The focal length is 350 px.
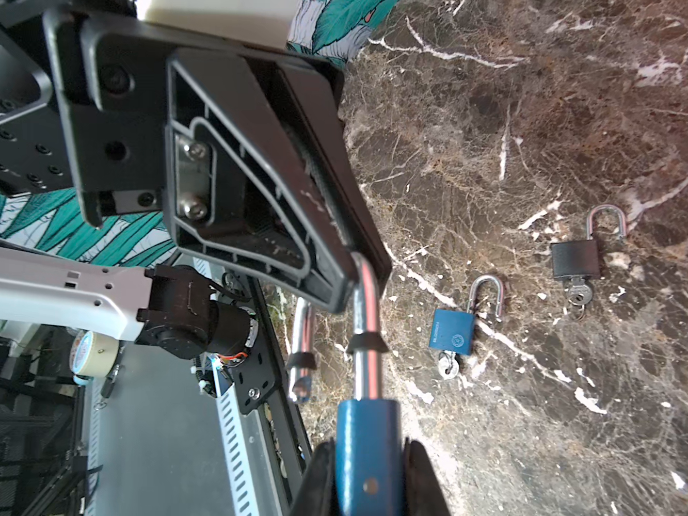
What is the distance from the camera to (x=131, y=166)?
0.398ft

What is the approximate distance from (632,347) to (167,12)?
0.312 m

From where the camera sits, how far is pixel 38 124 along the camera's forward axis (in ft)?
0.572

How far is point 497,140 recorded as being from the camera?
13.98 inches

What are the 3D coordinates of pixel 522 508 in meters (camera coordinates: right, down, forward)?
(0.130, 0.170, 0.242)

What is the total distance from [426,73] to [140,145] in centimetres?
42.6

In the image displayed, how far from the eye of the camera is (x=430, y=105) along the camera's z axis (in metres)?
0.431

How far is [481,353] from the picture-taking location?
29.6cm

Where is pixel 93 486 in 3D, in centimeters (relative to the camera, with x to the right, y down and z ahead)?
(-43.5, 37.4, 62.9)

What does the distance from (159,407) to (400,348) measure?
0.457 m

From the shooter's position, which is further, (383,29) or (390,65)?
(383,29)

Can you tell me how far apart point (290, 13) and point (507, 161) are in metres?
0.281

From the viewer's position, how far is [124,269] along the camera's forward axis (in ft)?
1.253

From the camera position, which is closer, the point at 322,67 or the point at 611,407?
the point at 322,67

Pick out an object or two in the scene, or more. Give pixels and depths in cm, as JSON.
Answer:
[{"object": "blue padlock", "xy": [367, 451], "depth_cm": 7.0}, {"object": "black padlock", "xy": [573, 257], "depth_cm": 26.3}]

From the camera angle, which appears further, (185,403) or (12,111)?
(185,403)

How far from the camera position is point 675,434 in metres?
0.204

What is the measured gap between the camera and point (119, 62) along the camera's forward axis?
100 mm
